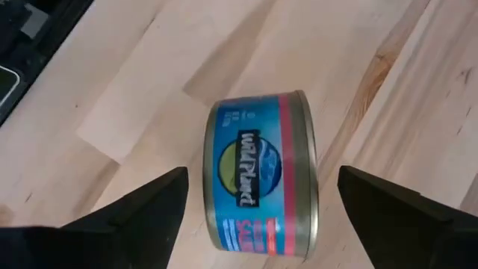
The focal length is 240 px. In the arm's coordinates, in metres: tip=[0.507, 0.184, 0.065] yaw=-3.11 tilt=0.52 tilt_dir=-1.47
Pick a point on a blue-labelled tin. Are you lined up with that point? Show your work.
Blue-labelled tin: pixel (257, 175)
Spot straight below the gripper: (267, 176)
Error right in the image ≈ -0.004 m
Error up in the image ≈ 0.000 m
Image right, in the arm's axes = (cos(yaw), sin(yaw)) = (cos(-3.11), sin(-3.11)) = (-1.000, -0.032)
Image up, in the arm's axes = (-sin(yaw), cos(yaw)) = (0.032, -1.000)
Move = error right × image right + error up × image up = -0.004 × (-1.000, -0.032) + 0.000 × (0.032, -1.000) = (0.004, 0.000) m
Target = tip + move = (0.507, 0.184) + (0.004, 0.000) = (0.511, 0.184) m
Distance to move = √(0.004² + 0.000²) = 0.004 m
Lined up (within 0.02 m)? 0.004 < 0.02, so yes
